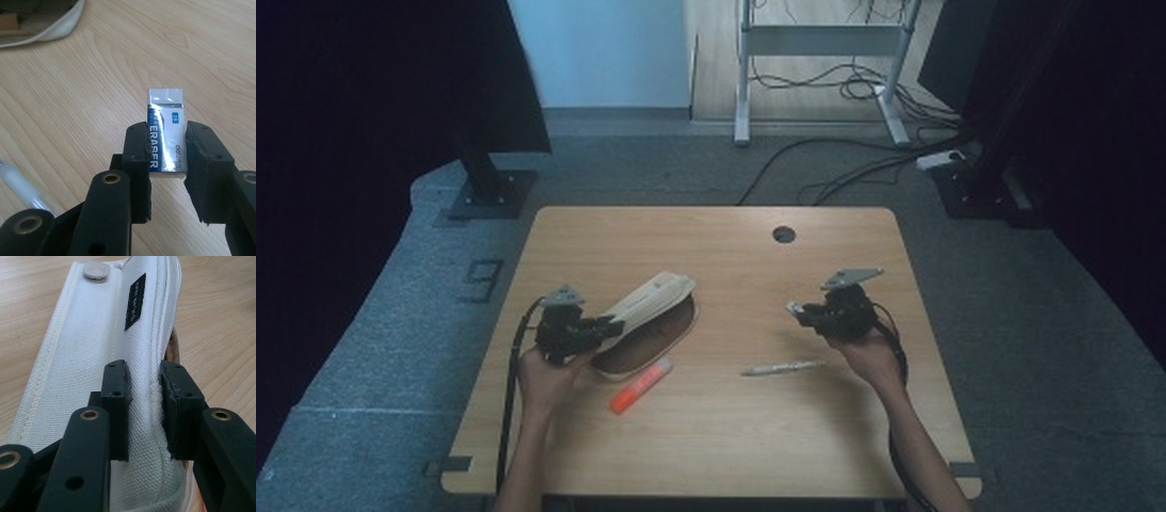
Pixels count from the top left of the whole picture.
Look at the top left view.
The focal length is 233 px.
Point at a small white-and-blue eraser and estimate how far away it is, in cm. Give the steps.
Pixel: (165, 132)
Edge pixels: (165, 88), (168, 176)
Apparent span = √((168 − 165)² + (176 − 88)²) = 88 px
Actual span ≈ 3.7 cm
Depth = focal length × actual span ÷ apparent span = 233 × 3.7 ÷ 88 = 9.8 cm
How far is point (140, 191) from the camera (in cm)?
7.4
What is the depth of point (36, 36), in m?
0.230
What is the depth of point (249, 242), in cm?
5.9
